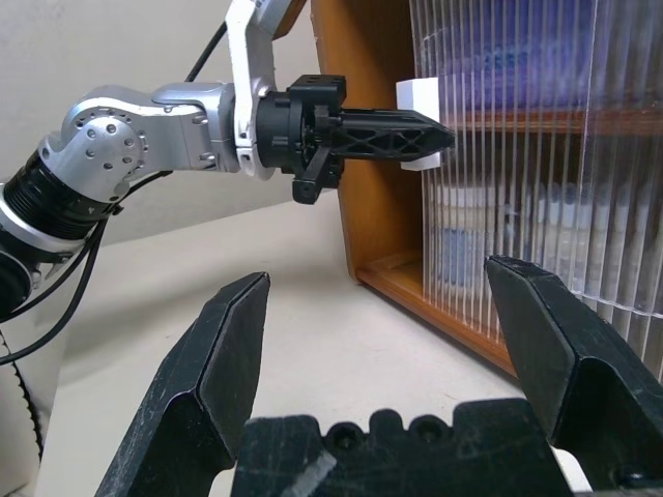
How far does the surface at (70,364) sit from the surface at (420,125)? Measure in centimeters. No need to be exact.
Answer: About 28 centimeters, straight-line.
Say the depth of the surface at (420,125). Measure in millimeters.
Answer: It's roughly 233 millimeters from the lens.
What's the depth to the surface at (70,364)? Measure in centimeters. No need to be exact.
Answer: Roughly 28 centimeters from the viewpoint.
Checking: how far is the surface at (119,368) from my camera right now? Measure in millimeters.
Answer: Somewhere near 278 millimeters.
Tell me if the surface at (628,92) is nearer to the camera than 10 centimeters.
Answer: Nope.
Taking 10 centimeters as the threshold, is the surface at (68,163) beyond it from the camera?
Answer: Yep.
